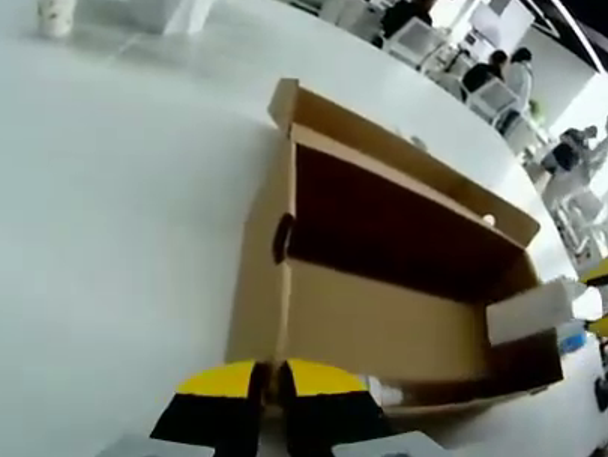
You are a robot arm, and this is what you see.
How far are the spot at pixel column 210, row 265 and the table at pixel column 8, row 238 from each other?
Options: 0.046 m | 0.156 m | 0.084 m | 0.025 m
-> 0.156 m
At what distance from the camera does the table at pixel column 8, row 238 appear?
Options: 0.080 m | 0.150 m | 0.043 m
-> 0.150 m
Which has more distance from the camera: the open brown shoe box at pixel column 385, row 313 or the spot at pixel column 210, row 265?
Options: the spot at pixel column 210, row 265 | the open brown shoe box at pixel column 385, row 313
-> the open brown shoe box at pixel column 385, row 313
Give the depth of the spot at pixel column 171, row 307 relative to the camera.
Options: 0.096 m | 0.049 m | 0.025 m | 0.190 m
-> 0.190 m
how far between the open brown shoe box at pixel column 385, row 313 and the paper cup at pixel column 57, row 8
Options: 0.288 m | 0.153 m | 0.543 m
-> 0.543 m
